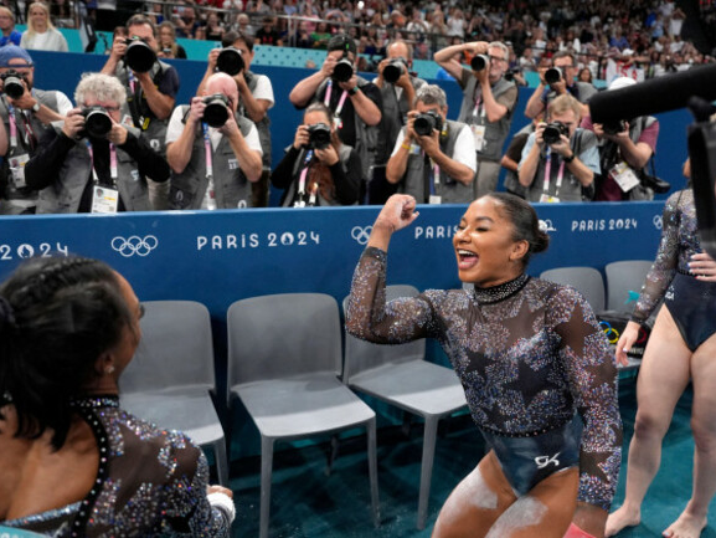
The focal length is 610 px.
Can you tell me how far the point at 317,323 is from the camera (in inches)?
126

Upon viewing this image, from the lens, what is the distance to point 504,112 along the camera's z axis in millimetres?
4854

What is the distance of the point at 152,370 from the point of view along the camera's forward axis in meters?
2.90

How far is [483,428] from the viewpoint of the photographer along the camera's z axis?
6.22 ft

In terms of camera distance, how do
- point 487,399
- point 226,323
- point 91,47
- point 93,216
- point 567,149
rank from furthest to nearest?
point 91,47 > point 567,149 > point 226,323 > point 93,216 > point 487,399

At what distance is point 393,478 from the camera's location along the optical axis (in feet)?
10.6

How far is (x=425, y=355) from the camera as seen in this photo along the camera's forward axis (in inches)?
148

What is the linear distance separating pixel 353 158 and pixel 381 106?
0.97 m

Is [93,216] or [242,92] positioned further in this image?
[242,92]

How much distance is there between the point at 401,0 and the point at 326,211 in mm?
9997

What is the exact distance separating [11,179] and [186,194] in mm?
999

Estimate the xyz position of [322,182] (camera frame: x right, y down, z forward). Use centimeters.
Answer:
(-22, -52, 367)

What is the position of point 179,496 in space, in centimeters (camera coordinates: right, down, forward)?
(-33, 42, 111)

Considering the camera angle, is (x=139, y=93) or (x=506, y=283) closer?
(x=506, y=283)

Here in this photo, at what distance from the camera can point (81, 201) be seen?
10.4 feet

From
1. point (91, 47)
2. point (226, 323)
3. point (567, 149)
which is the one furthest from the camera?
point (91, 47)

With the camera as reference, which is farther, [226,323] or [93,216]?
[226,323]

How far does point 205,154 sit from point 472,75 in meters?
2.56

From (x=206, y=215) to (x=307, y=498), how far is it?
148 centimetres

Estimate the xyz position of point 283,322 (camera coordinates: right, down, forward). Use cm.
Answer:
(-38, 28, 313)

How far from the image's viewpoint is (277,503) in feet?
9.70

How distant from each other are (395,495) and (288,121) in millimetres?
4398

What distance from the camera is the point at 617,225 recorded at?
4310 mm
